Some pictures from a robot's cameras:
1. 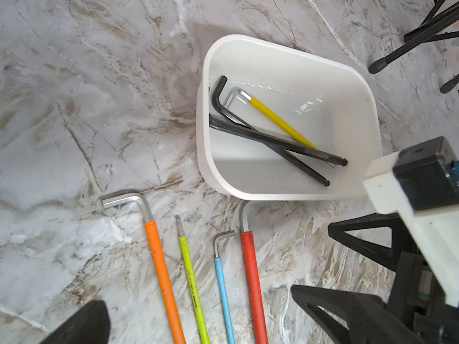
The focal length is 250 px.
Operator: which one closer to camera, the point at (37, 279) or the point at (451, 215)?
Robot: The point at (451, 215).
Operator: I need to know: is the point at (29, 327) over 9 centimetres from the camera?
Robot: Yes.
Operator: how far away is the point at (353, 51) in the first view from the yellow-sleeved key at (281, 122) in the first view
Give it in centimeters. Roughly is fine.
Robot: Approximately 22 centimetres.
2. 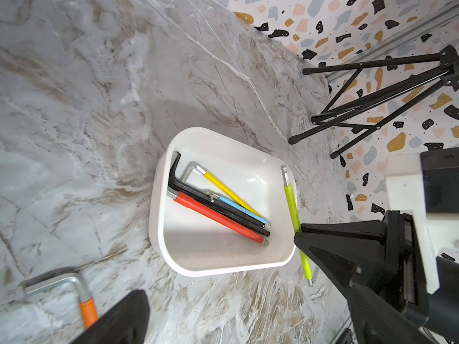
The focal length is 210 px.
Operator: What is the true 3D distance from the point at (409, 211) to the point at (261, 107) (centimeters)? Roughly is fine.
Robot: Approximately 35 centimetres.
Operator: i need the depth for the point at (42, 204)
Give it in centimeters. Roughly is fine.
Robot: Approximately 22 centimetres.
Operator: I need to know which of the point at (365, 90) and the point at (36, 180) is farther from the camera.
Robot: The point at (365, 90).
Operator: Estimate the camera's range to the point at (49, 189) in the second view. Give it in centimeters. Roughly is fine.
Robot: Approximately 22 centimetres.
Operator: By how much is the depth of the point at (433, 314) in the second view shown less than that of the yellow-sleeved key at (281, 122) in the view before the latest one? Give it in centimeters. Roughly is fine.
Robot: 19 centimetres.
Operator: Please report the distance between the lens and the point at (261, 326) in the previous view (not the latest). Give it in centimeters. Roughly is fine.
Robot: Approximately 28 centimetres.
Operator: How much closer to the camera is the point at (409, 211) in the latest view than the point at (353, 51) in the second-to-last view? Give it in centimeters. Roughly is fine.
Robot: 30 centimetres.
